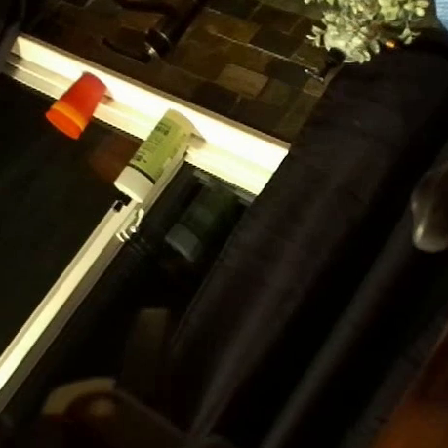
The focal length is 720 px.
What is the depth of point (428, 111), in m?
1.040
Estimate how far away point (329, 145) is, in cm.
109.4
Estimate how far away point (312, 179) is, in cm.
109.4
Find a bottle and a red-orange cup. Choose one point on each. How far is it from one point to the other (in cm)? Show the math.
Bottle: at (156, 156), depth: about 131.4 cm
Red-orange cup: at (75, 103), depth: about 143.3 cm
Difference across the image: about 21.2 cm
Depth difference = 143.3 - 131.4 = 11.9 cm
Distance = sqrt(difference across the image^2 + depth difference^2) = sqrt(21.2^2 + 11.9^2) = 24.3 cm
